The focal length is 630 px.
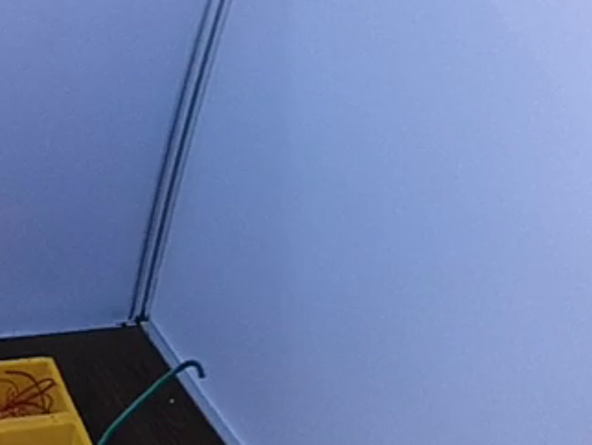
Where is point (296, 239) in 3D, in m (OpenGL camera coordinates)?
(0.001, -0.023, -0.807)

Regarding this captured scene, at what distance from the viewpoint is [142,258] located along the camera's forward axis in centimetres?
110.1

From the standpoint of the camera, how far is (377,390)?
69.4 cm

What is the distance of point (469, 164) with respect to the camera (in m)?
0.604

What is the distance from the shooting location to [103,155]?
96.1 cm

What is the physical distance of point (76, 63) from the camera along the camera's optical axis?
0.861 m

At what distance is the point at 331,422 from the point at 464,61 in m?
0.457

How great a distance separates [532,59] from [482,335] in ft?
0.895

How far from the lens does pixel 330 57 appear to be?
762 millimetres

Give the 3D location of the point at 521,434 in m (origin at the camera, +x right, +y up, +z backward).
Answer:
(0.216, -0.204, -0.551)

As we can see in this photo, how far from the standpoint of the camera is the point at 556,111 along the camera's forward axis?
20.82 inches

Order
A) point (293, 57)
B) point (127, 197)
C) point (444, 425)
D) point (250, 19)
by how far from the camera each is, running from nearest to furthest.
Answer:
1. point (444, 425)
2. point (293, 57)
3. point (250, 19)
4. point (127, 197)

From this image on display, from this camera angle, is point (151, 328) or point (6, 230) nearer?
point (6, 230)

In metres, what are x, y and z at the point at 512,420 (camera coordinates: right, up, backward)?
(0.209, -0.191, -0.559)

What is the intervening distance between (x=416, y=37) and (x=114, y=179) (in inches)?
22.03

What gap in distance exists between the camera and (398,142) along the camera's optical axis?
677 millimetres

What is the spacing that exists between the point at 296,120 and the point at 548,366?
44.7cm

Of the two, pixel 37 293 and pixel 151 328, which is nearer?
pixel 37 293

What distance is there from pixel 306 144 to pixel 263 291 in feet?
0.702

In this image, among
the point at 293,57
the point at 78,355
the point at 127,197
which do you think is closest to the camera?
the point at 293,57

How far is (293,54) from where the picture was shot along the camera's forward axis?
815 millimetres

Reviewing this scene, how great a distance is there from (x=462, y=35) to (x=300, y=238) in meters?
0.332

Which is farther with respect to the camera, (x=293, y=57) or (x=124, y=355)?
(x=124, y=355)
